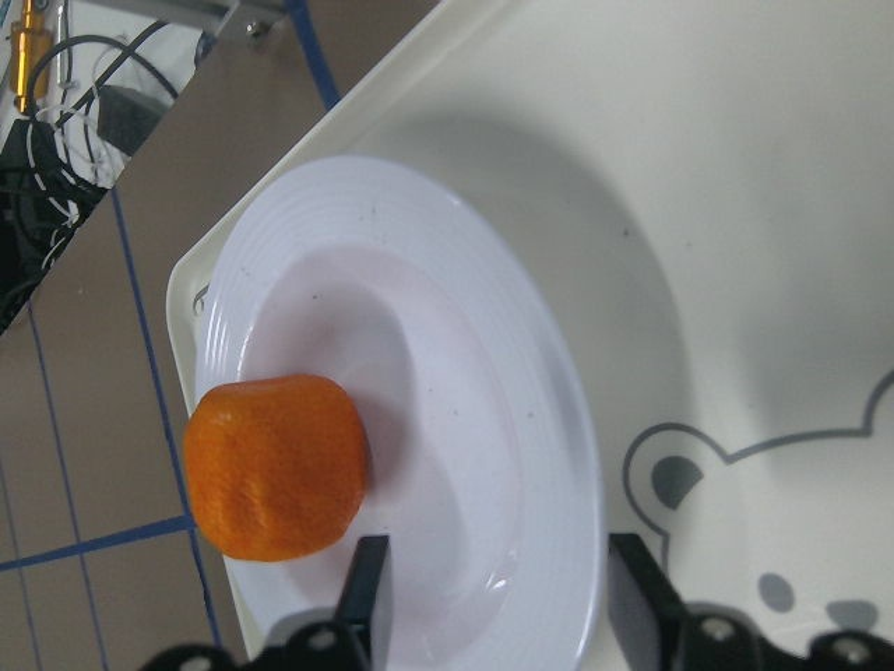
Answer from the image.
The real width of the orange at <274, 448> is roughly 66 mm.
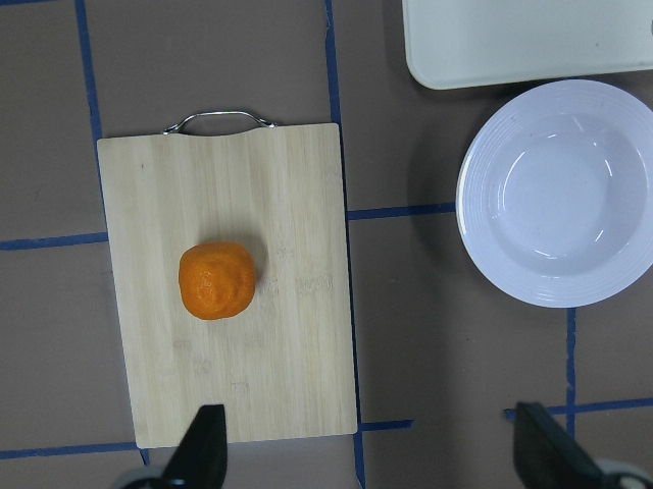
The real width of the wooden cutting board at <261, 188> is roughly 243 mm.
